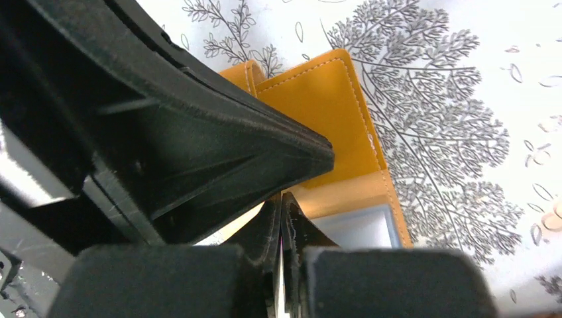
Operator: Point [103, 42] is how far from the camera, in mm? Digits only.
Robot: 60
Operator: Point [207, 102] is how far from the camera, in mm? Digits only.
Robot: 84
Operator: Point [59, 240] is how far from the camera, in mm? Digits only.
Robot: 73
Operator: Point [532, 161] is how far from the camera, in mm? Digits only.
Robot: 115
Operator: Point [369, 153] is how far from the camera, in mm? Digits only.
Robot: 132
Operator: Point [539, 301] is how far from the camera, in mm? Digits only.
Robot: 129
